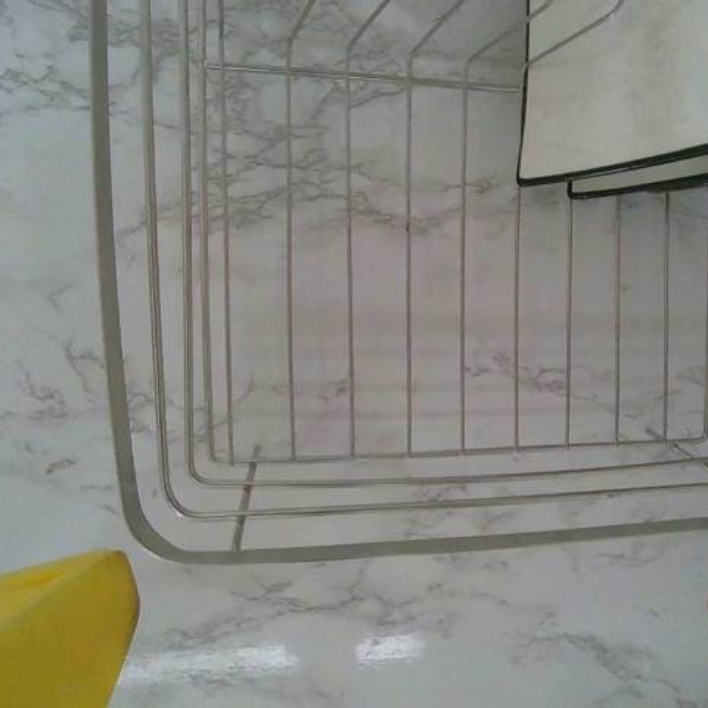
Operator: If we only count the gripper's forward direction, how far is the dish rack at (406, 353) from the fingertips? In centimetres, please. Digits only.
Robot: 23.0
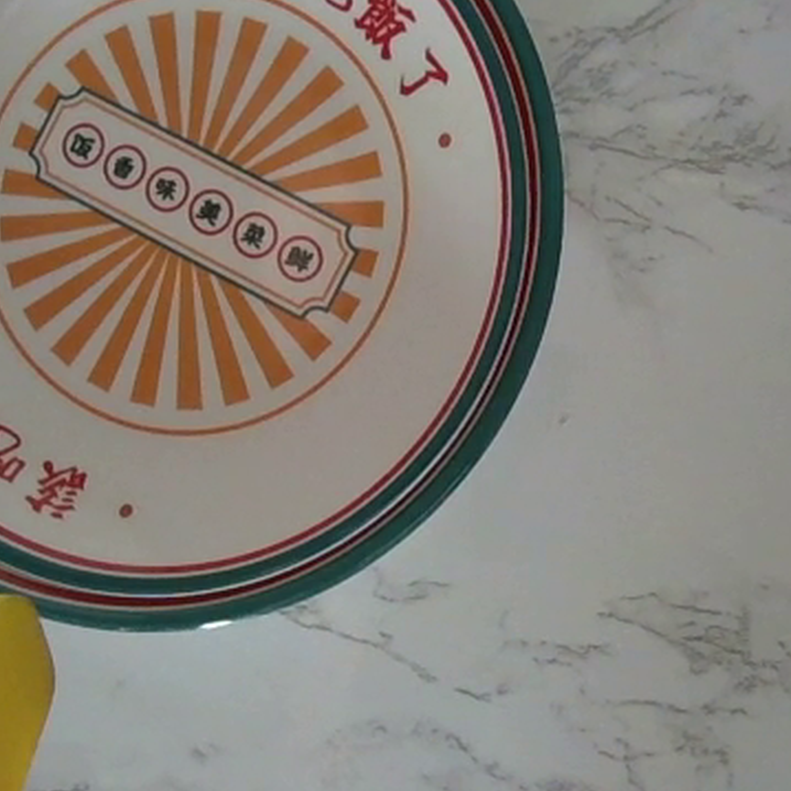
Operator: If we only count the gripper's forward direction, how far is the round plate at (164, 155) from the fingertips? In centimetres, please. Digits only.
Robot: 14.5
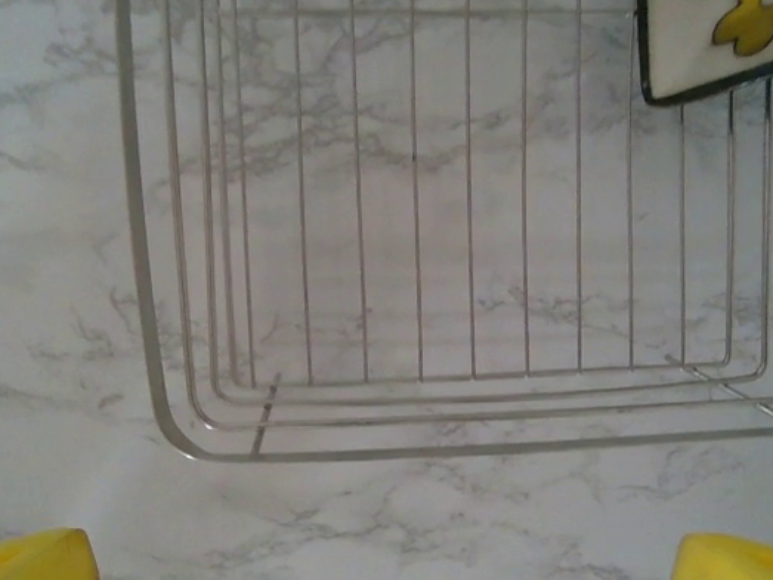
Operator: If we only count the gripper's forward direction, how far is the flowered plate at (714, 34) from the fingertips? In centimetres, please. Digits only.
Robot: 24.6
